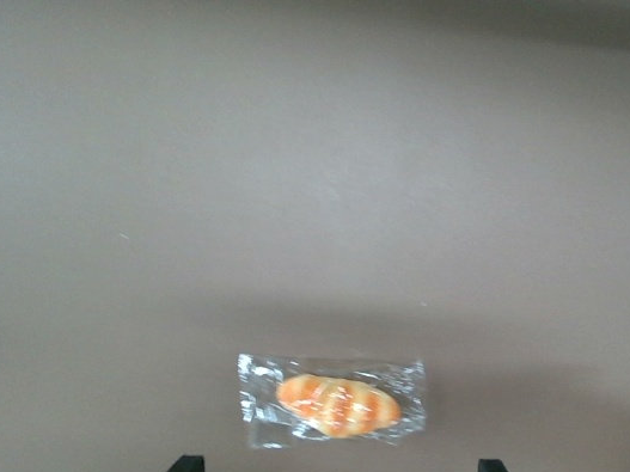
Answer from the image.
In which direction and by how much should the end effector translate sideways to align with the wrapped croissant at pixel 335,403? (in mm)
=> left: 25
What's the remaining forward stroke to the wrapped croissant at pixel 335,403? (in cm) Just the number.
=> 32
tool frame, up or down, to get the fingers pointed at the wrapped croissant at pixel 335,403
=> down
